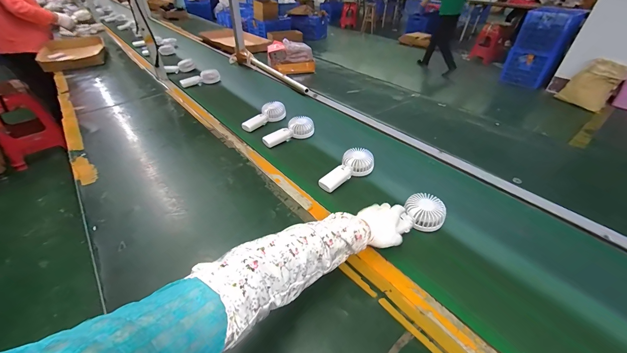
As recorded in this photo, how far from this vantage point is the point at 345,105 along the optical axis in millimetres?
1080

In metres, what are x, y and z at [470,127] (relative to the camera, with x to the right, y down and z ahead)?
(0.546, -0.172, 0.921)

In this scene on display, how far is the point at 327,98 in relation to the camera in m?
1.147

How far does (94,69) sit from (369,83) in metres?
1.397

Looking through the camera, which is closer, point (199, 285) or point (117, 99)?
point (199, 285)

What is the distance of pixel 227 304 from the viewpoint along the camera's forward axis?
27.2 cm

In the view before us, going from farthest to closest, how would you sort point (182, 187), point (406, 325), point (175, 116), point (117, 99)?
point (117, 99)
point (175, 116)
point (182, 187)
point (406, 325)

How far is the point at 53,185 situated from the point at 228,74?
1.306 metres

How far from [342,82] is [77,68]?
1333mm

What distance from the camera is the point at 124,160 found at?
765 millimetres

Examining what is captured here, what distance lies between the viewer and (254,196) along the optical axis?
0.657 meters

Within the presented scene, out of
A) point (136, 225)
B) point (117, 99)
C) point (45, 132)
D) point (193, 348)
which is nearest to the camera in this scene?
point (193, 348)

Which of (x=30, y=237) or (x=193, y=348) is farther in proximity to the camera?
(x=30, y=237)

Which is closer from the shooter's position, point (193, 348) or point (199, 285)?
point (193, 348)

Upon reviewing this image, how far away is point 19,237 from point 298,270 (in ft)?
5.501

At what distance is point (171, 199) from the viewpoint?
2.119 ft

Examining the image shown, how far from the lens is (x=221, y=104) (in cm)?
123.0

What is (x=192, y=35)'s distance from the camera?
1939mm

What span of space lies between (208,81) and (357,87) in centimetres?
69.6

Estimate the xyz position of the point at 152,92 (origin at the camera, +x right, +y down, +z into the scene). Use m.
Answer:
(-0.698, -0.365, 1.144)

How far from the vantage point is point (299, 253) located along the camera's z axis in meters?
0.376

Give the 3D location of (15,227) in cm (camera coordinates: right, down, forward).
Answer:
(-150.4, 25.7, 133.2)

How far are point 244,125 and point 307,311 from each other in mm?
657
